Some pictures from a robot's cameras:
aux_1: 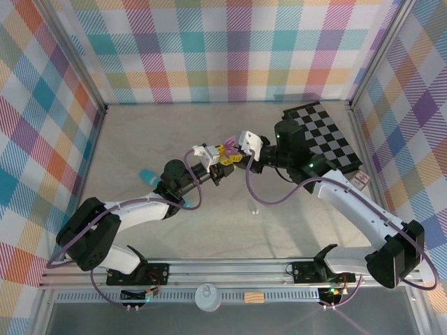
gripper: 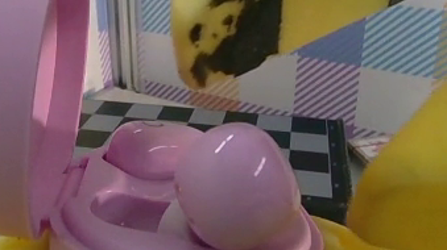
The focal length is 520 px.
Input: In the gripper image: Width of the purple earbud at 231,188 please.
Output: Measured across, the purple earbud at 231,188 comes to 17 millimeters.
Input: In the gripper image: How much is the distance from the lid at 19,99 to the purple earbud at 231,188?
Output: The direct distance between the lid at 19,99 and the purple earbud at 231,188 works out to 32 millimeters.
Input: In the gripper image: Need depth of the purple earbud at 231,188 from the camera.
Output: Measured from the camera, the purple earbud at 231,188 is 72 millimeters away.
